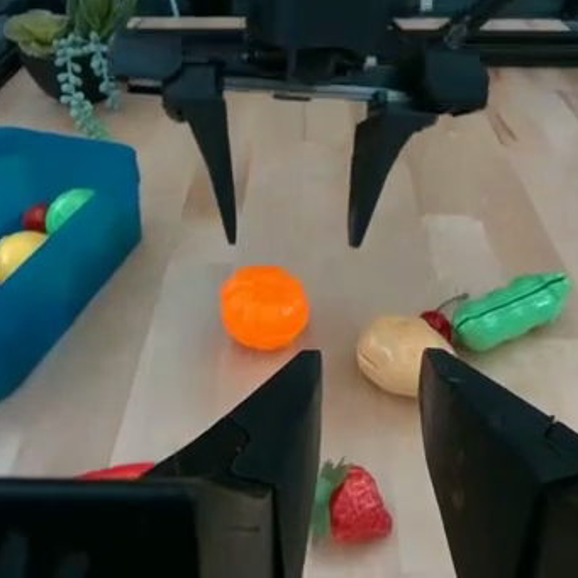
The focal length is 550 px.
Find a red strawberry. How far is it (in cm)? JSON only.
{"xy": [353, 516], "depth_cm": 23.2}
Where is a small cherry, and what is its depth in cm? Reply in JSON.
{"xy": [436, 317], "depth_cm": 32.3}
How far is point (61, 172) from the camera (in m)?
0.396
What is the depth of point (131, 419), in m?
0.291
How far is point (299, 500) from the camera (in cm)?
7.7
